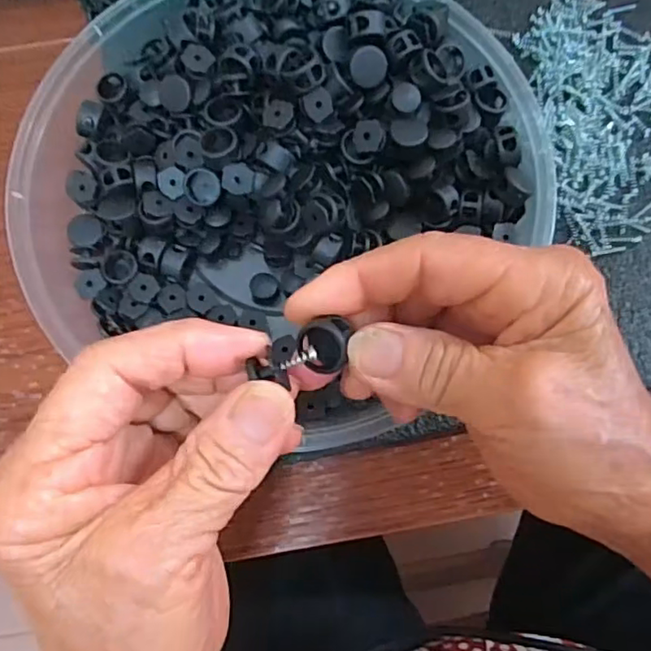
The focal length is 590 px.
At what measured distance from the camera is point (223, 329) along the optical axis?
16.6 cm

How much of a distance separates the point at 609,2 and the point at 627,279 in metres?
0.156

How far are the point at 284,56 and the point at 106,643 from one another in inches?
8.67

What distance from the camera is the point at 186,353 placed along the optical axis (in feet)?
0.530

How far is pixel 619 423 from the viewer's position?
15.8cm

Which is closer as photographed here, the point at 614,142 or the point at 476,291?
the point at 476,291

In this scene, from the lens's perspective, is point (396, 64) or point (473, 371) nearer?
point (473, 371)

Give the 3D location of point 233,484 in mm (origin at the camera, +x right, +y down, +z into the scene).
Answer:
(-25, 43, 160)

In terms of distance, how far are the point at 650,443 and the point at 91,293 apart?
0.232 metres

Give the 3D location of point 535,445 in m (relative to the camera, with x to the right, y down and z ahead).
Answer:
(0.057, 0.033, 0.157)

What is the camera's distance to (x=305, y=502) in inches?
10.53

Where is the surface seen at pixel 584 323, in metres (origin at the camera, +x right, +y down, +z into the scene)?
(0.074, 0.000, 0.165)

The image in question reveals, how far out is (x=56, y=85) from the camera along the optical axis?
276mm

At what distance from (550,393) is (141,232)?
0.200 m

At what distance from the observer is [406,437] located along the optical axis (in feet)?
0.870

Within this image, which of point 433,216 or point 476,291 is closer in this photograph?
point 476,291

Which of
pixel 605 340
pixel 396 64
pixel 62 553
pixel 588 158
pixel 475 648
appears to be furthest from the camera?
pixel 475 648

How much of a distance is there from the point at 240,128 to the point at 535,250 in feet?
0.505

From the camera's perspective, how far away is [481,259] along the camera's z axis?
0.171 m

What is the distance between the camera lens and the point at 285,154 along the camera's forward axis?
10.14 inches

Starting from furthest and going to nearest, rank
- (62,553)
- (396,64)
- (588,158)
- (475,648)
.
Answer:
(475,648) → (588,158) → (396,64) → (62,553)

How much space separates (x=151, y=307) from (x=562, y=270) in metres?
0.182

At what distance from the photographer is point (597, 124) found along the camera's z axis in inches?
11.58
